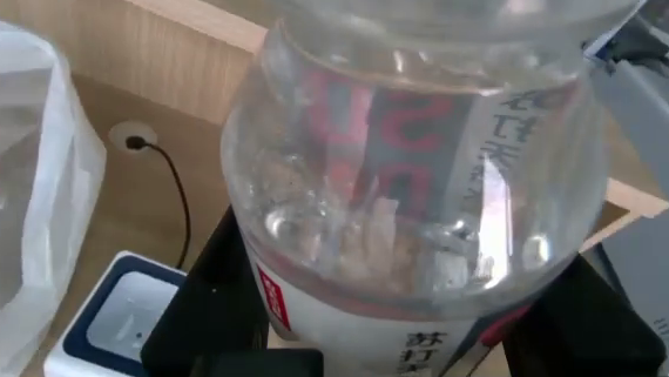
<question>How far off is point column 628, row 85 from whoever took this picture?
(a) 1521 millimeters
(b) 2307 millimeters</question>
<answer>b</answer>
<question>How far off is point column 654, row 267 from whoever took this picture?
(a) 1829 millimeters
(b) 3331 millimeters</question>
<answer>a</answer>
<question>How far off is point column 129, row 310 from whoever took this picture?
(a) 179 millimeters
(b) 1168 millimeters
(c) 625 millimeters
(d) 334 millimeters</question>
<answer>d</answer>
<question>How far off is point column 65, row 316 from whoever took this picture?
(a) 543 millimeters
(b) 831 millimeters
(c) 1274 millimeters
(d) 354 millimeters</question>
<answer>d</answer>
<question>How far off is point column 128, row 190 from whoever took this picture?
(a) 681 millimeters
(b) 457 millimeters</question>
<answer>b</answer>
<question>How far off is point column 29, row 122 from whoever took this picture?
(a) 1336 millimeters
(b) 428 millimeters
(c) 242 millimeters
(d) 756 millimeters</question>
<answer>b</answer>
